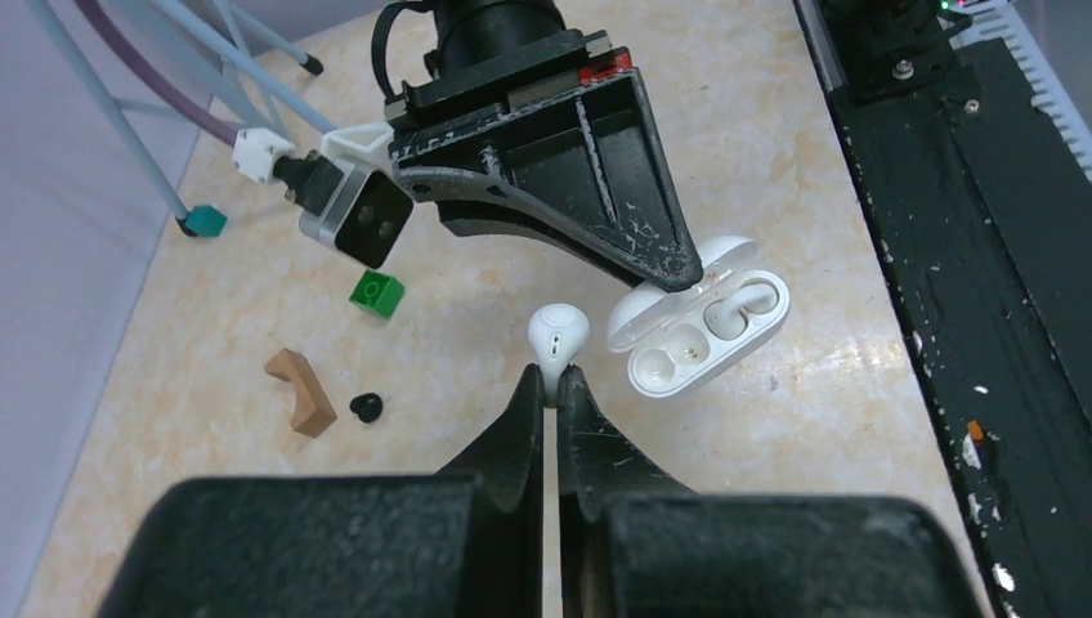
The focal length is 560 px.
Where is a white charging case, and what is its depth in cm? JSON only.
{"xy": [680, 357], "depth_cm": 19.6}
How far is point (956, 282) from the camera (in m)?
0.33
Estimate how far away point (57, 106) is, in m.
0.59
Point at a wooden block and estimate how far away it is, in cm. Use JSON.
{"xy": [290, 367], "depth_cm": 45.1}
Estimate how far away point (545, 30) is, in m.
0.23
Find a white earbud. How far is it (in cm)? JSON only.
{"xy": [559, 327], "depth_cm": 13.7}
